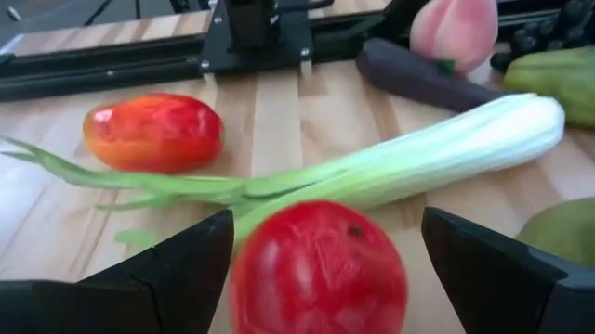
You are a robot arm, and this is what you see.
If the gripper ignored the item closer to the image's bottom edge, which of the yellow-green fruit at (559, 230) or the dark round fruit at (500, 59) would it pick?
the dark round fruit
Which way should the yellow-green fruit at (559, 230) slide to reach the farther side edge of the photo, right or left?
left
